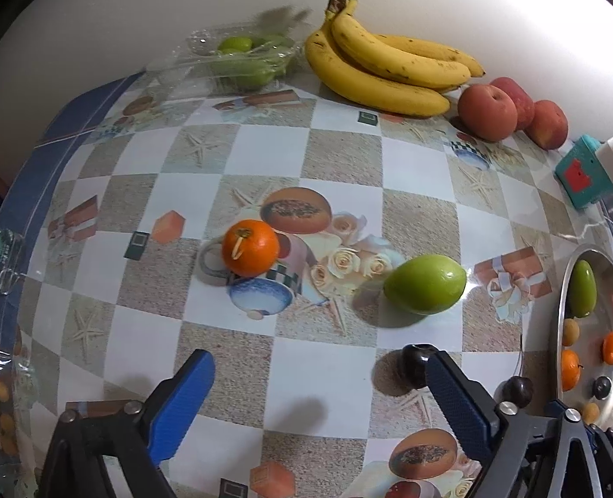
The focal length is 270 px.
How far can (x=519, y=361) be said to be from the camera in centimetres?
14.9

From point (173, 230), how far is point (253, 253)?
3.43 inches

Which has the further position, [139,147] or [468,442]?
[139,147]

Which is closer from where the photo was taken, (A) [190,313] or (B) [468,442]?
(B) [468,442]

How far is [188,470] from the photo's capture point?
0.121m

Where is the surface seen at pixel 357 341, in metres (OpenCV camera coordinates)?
(0.033, 0.060, 0.161)

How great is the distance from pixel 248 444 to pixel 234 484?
1.42 inches

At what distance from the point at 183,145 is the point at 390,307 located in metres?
0.236

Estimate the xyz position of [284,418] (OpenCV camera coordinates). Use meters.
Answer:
(-0.015, 0.105, 0.140)

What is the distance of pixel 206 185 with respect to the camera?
0.689 ft

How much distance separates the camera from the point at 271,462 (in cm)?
12.7

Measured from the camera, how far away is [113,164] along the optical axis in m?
0.224

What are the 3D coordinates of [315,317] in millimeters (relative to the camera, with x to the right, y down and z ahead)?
(6, 44, 168)

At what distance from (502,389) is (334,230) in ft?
0.607

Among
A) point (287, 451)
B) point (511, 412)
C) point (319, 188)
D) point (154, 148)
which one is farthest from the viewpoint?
point (154, 148)

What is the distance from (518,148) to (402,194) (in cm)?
22.7

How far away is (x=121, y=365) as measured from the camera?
0.150 m

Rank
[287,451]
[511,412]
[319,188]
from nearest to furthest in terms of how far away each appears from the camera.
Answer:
1. [511,412]
2. [287,451]
3. [319,188]

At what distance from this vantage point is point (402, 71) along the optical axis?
21.3 cm

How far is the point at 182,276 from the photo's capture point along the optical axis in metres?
0.179

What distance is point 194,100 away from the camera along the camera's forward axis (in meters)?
0.267

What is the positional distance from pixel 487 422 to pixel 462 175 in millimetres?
227

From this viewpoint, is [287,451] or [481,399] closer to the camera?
[481,399]
